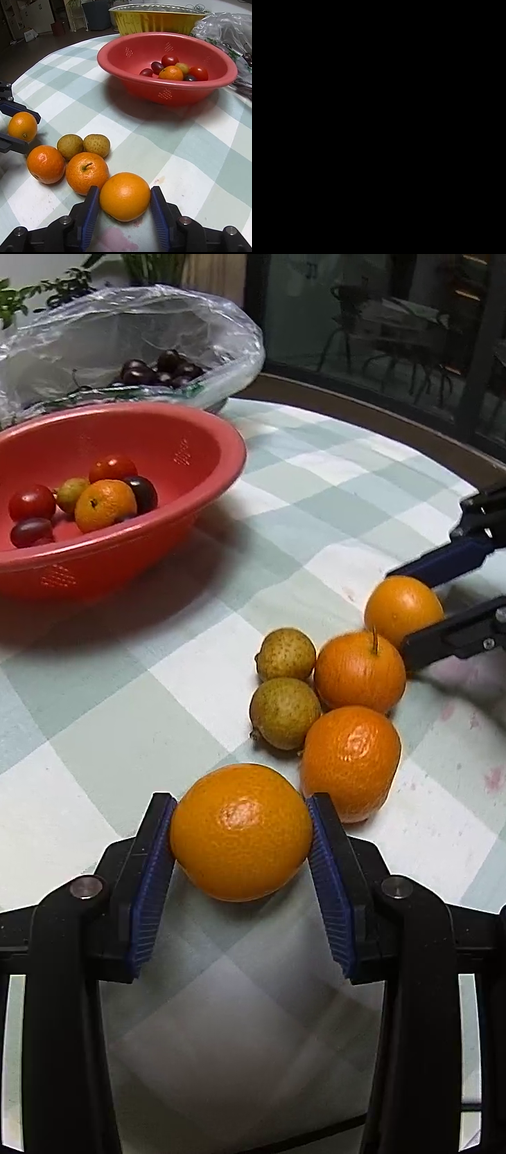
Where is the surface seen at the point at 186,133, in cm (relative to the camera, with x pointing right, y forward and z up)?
(6.8, 17.0, -0.7)

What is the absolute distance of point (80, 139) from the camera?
0.154m

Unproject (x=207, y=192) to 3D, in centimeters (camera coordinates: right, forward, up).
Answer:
(7.6, 12.3, -5.9)

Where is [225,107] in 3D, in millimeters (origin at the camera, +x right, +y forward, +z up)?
(143, 197, 33)

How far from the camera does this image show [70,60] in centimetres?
34.3

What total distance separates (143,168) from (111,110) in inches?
3.58

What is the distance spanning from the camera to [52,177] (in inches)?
5.10

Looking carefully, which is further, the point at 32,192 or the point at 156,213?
the point at 32,192

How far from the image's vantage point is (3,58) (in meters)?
2.590

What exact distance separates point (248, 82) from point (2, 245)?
0.998 ft

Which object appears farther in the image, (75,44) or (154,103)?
(75,44)

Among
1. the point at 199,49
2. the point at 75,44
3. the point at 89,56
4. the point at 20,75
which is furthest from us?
the point at 20,75

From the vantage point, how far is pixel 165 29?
0.902ft

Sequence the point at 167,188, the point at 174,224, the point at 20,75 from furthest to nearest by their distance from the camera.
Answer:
the point at 20,75, the point at 167,188, the point at 174,224

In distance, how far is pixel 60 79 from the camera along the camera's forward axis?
28.3cm

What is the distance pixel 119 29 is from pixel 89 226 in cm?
40.7

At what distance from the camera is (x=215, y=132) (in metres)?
0.169

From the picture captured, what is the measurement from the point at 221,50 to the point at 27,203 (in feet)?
1.130

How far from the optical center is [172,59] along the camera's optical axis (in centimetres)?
24.6

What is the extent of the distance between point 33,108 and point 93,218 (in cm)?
21.9

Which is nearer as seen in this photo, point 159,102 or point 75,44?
point 159,102

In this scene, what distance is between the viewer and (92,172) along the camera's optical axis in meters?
0.122

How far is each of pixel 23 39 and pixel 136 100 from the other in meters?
5.029
